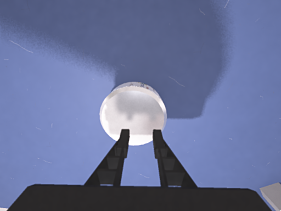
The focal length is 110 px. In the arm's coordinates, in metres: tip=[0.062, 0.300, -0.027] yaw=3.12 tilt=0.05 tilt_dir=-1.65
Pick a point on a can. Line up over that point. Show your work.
Can: at (133, 112)
Where the gripper would land: (141, 124)
Offset right in the image ~ -0.009 m
Offset up in the image ~ 0.017 m
Image right, in the arm's axes = (cos(yaw), sin(yaw)) = (cos(3.12), sin(3.12)) = (-1.000, 0.022)
Image up, in the arm's axes = (-sin(yaw), cos(yaw)) = (-0.022, -1.000)
Move = offset right * image right + offset up * image up = -0.009 * (-1.000, 0.022) + 0.017 * (-0.022, -1.000) = (0.009, -0.017) m
Goal = tip + move = (0.062, 0.300) + (0.009, -0.017) = (0.071, 0.283) m
Distance to move = sqrt(0.009**2 + (-0.017)**2) = 0.019 m
Already lined up (within 0.02 m)? 0.019 < 0.02, so yes
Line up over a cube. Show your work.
Cube: at (273, 195)
Where the gripper would land: (141, 124)
Offset right in the image ~ 0.274 m
Offset up in the image ~ -0.180 m
Image right, in the arm's axes = (cos(yaw), sin(yaw)) = (cos(3.12), sin(3.12)) = (-1.000, 0.022)
Image up, in the arm's axes = (-sin(yaw), cos(yaw)) = (-0.022, -1.000)
Move = offset right * image right + offset up * image up = 0.274 * (-1.000, 0.022) + (-0.180) * (-0.022, -1.000) = (-0.270, 0.186) m
Goal = tip + move = (0.062, 0.300) + (-0.270, 0.186) = (-0.208, 0.486) m
Distance to move = sqrt((-0.270)**2 + 0.186**2) = 0.328 m
Already lined up (within 0.02 m)? 0.328 >= 0.02, so no
